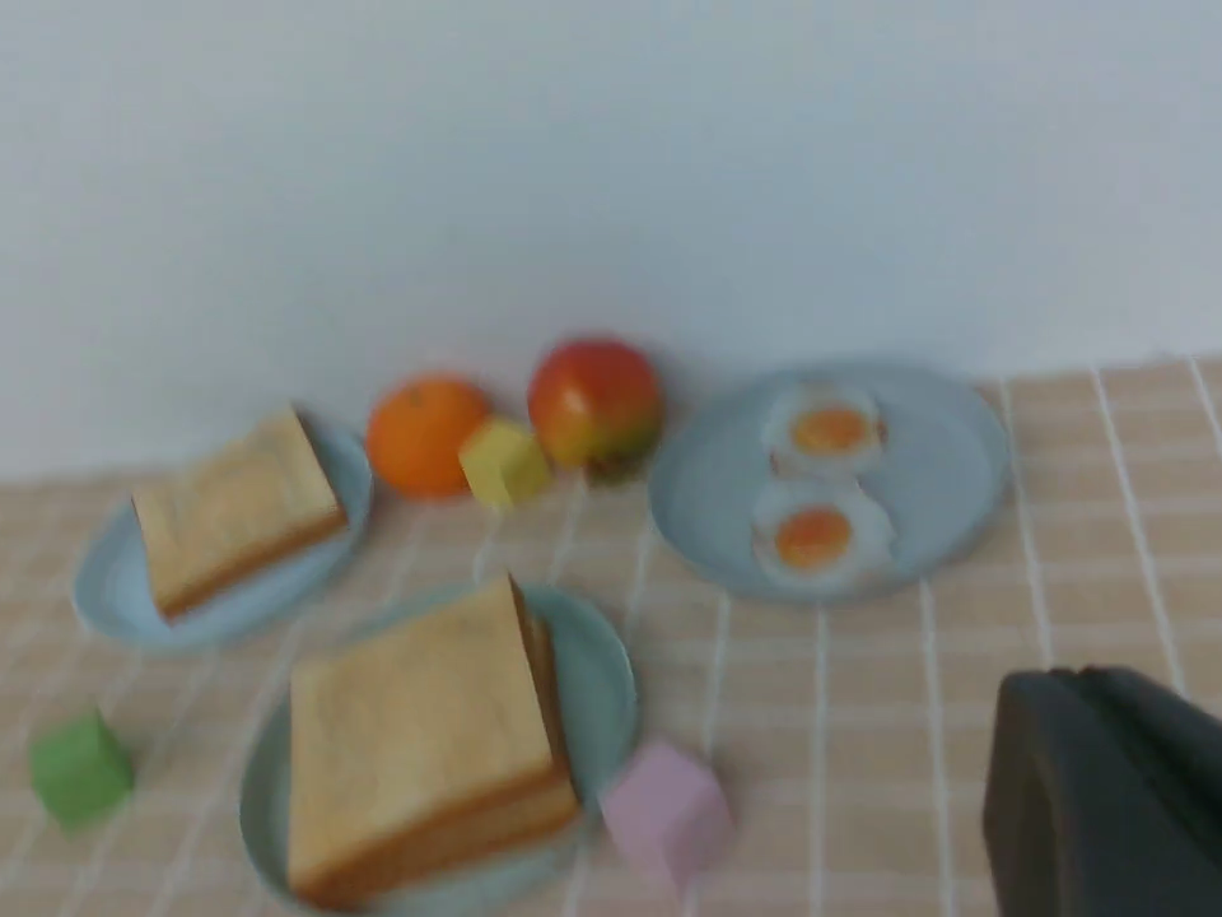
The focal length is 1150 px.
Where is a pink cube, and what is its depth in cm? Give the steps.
Location: (666, 810)
Edge pixels: (620, 777), (719, 856)
Apparent span = √((719 − 620)² + (856 − 777)²) = 127 px
Physical span ≈ 4.9 cm
Distance = focal length × physical span / apparent span = 1150 × 4.9 / 127 = 44.4 cm
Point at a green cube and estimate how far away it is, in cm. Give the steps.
Location: (83, 781)
Edge pixels: (55, 728), (104, 814)
Apparent span = √((104 − 55)² + (814 − 728)²) = 99 px
Physical span ≈ 4.8 cm
Distance = focal length × physical span / apparent span = 1150 × 4.8 / 99 = 55.8 cm
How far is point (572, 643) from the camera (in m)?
0.559
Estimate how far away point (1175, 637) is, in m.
0.482
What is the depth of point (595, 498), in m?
0.656
